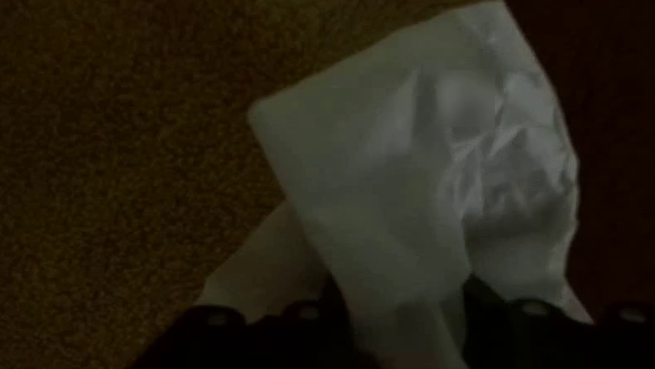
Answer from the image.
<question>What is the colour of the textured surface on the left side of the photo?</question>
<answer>The textured surface on the left is brown.</answer>
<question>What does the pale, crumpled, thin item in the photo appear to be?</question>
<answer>It appears to be a crumpled piece of paper or a napkin.</answer>
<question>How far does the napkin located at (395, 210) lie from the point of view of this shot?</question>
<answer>5.1 inches, roughly.</answer>
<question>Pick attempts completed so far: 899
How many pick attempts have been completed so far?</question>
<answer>899 pick attempts.</answer>
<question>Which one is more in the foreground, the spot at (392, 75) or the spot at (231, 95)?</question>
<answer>The spot at (392, 75), I think.</answer>
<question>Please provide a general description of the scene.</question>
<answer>The photo is dimly lit and shows a crumpled, whitish sheet resembling paper or a napkin in front of a brown, textured surface. Dark shapes, probably parts of the gripper, are visible along the bottom edge. The right side of the background is a very dark reddish brown.</answer>
